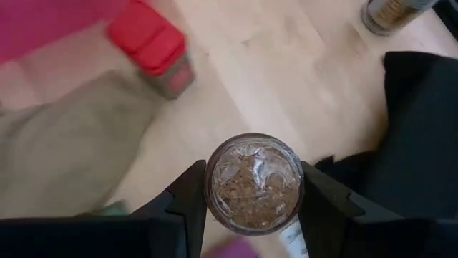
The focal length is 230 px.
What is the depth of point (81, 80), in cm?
27.0
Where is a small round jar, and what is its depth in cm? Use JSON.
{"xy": [253, 170], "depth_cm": 8.3}
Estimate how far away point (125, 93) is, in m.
0.231
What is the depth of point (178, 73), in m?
0.225
